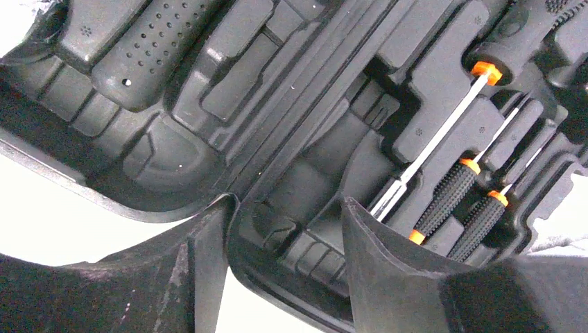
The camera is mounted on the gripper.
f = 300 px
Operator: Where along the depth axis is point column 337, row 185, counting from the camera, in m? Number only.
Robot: 0.157
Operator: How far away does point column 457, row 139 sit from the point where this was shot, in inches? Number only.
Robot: 6.1
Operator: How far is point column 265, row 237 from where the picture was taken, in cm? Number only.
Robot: 15.0
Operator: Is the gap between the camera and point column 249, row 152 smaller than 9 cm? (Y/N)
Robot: N
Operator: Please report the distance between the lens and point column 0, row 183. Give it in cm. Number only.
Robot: 12.7
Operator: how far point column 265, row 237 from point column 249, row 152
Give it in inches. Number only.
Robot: 1.9
